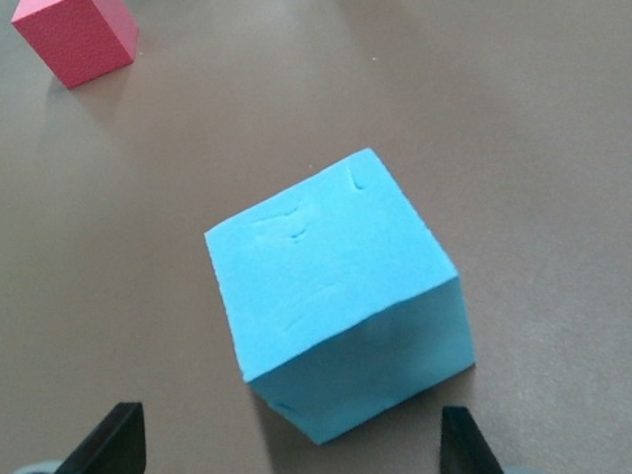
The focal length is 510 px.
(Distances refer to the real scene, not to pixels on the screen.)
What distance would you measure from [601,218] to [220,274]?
0.145 m

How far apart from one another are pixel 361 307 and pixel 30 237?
247mm

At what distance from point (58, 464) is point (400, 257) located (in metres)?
0.165

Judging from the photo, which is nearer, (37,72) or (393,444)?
(393,444)

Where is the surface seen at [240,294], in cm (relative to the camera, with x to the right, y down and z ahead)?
(-2.2, 1.7, 14.9)

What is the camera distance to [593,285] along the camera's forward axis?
0.581 ft

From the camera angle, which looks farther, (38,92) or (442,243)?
(38,92)

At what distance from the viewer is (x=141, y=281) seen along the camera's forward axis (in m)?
0.251

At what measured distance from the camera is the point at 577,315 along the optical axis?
0.567ft

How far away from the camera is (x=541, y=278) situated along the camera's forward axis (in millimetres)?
185

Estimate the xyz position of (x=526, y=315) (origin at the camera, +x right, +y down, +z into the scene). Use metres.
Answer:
(0.076, 0.028, 0.179)

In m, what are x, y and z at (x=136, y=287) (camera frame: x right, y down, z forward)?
(-0.087, 0.025, 0.249)

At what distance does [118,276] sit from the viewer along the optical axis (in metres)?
0.258

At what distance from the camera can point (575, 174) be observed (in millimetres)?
207

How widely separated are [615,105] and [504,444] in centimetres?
16.0

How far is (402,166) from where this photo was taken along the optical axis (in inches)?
9.46

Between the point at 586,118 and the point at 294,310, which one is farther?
the point at 586,118

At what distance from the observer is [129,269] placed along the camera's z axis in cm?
25.8

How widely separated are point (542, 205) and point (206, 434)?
160mm

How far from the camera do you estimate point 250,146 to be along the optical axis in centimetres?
28.6

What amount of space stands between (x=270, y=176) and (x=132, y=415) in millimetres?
150

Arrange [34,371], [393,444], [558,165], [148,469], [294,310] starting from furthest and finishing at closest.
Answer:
[34,371]
[558,165]
[148,469]
[393,444]
[294,310]

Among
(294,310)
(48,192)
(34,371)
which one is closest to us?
(294,310)
